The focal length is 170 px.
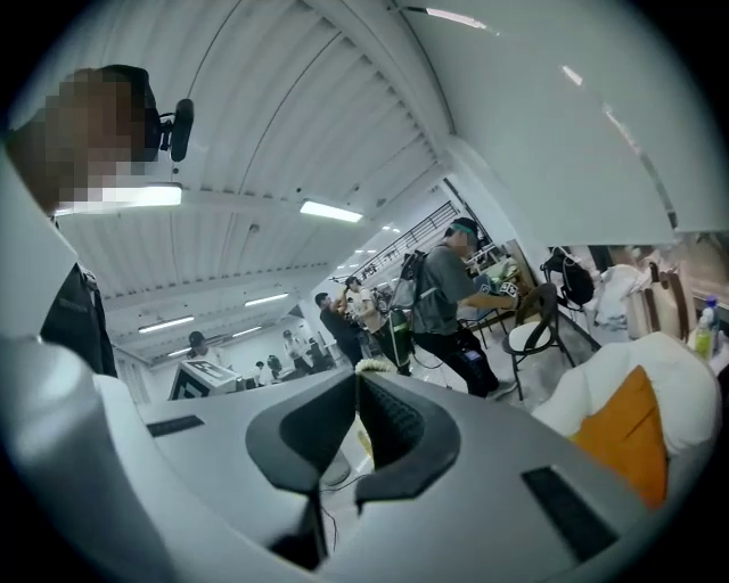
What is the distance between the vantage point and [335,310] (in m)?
2.428

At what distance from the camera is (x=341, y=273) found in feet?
15.728

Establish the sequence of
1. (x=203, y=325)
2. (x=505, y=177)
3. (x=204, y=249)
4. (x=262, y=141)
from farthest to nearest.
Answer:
(x=203, y=325) → (x=204, y=249) → (x=505, y=177) → (x=262, y=141)

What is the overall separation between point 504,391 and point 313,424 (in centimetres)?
172.6

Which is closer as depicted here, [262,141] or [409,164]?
[262,141]

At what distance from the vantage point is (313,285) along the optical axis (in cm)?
473.8

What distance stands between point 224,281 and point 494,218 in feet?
15.671

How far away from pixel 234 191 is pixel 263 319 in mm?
4003

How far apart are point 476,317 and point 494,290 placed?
1.336 feet

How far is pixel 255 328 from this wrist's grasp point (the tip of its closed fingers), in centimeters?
548.2

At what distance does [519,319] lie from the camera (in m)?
1.145

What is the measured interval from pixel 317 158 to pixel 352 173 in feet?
2.079

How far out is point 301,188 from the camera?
2045 mm

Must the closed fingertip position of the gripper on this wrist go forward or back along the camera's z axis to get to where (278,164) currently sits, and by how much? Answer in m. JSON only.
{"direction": "forward", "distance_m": 1.456}

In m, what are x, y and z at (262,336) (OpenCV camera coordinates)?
(-2.803, 1.461, 4.446)

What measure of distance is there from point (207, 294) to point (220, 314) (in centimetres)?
122.5

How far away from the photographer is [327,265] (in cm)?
469.7

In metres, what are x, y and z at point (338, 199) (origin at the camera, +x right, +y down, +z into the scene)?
(-0.351, -1.397, 2.622)

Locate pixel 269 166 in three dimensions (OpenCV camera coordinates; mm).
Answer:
(-988, -1291, 1524)

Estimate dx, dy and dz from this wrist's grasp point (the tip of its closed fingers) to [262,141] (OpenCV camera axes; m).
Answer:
(-0.929, -1.431, 1.120)

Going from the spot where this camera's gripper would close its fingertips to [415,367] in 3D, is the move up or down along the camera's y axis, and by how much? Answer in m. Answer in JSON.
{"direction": "down", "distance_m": 1.203}

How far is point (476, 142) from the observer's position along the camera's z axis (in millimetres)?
1399

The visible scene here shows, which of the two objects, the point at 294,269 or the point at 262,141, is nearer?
the point at 262,141

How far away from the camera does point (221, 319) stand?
3941 millimetres

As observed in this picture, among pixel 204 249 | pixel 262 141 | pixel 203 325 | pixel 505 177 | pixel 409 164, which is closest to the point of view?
pixel 262 141

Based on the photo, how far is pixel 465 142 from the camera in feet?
5.399

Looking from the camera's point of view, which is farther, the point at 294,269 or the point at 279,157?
the point at 294,269
